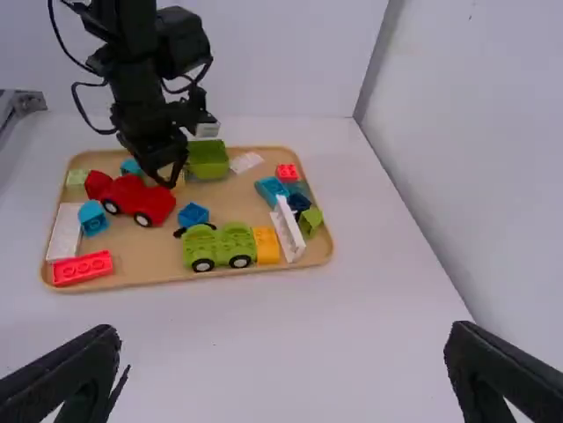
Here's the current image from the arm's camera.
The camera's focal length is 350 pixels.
Prompt: Cutting the photo along a vertical line between the orange block at (265, 233) and the red car at (126, 196), which half, left or right, would the red car at (126, 196) end up in?
Response: left

Prompt: Does the red car at (126, 196) appear somewhere other than right of the photo's centre?
Response: yes

Prompt: To blur out the part of the tan tray at (147, 255) for privacy, which half of the image should I blur, right or left?
Response: left

